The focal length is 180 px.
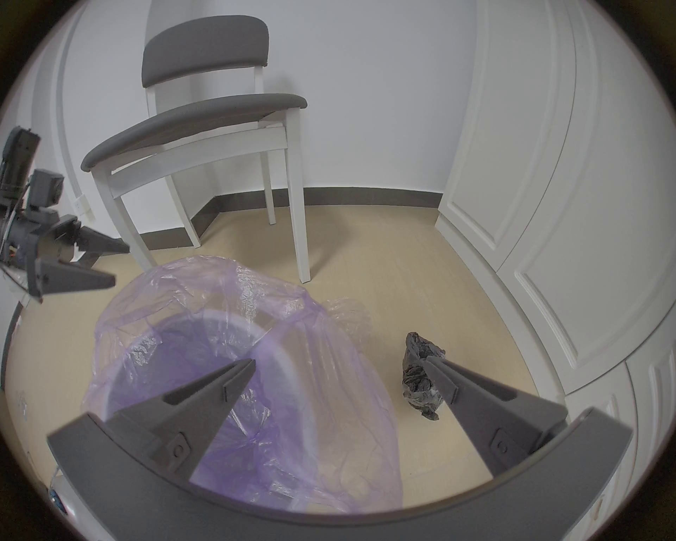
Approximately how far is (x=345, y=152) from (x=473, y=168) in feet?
1.692

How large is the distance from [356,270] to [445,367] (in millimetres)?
491

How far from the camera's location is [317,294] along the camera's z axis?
0.491m

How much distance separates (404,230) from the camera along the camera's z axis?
747 millimetres

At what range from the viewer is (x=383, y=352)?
1.250 ft

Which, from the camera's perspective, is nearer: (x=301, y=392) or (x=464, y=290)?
(x=301, y=392)

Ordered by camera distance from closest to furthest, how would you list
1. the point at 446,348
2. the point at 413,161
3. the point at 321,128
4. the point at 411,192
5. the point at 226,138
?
the point at 226,138, the point at 446,348, the point at 321,128, the point at 413,161, the point at 411,192

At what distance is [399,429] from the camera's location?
0.866 feet

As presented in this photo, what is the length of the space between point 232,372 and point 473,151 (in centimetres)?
79.1

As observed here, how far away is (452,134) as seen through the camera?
65.5 cm

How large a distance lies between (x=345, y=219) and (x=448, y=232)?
44.9cm

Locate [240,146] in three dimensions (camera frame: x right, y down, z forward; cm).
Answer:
(-15.5, -19.9, 23.5)

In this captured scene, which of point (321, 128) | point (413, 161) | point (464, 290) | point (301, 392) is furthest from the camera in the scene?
point (413, 161)

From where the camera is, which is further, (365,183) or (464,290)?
(365,183)

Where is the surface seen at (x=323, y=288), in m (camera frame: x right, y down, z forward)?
(-0.040, 0.050, 0.506)

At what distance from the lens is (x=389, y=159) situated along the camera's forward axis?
74.8 centimetres

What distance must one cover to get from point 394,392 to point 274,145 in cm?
51.0

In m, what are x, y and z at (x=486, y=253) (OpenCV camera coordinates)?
(0.477, -0.058, 0.485)

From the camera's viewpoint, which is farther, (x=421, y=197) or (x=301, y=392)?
(x=421, y=197)

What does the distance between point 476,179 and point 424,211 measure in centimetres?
42.0

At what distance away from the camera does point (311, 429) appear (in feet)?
0.347

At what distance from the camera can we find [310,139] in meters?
0.662

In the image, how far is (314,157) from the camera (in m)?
0.720
